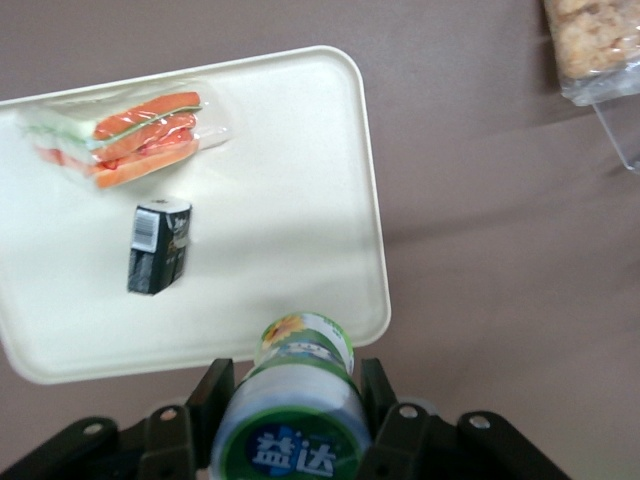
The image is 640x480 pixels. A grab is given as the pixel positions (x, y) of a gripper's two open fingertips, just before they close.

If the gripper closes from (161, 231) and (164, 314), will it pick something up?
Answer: No

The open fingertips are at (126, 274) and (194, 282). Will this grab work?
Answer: Yes

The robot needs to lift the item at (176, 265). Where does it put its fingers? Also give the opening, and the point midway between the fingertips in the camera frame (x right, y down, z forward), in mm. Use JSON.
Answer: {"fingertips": [[117, 251], [209, 242]], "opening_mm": 83, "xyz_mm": [-141, 5, 334]}

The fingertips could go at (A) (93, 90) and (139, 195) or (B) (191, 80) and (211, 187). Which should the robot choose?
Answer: A

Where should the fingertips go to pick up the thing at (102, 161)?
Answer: [[84, 92], [116, 202]]

